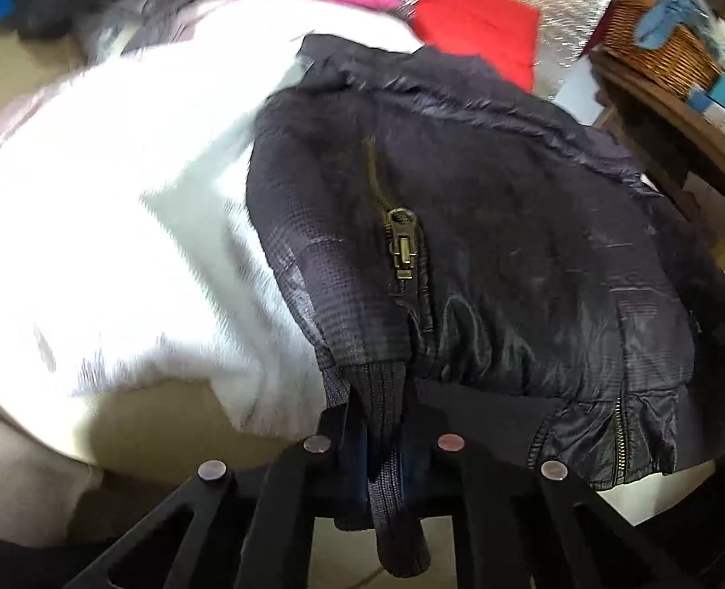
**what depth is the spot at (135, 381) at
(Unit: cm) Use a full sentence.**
The estimated depth of the spot at (135, 381) from the camera is 12.4 centimetres.

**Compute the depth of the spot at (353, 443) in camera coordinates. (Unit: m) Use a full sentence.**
The camera is separated from the spot at (353, 443) by 0.079 metres.

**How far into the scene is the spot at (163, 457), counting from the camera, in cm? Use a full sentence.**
The camera is separated from the spot at (163, 457) by 11.5 centimetres.

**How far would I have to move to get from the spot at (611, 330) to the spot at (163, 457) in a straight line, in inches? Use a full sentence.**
The segment joining the spot at (611, 330) and the spot at (163, 457) has a length of 9.7 inches.

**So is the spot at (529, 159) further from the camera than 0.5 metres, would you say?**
No.

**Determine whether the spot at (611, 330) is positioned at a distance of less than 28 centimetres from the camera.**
Yes.

